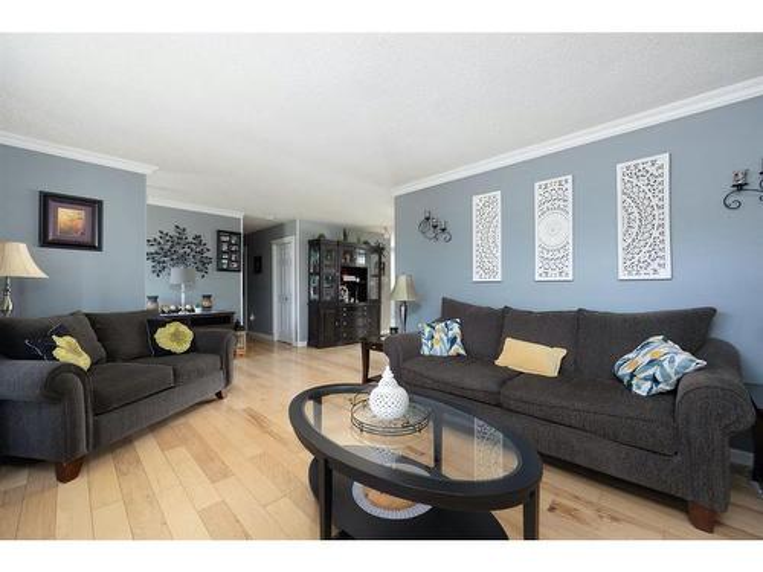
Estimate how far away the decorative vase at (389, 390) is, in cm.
151.0
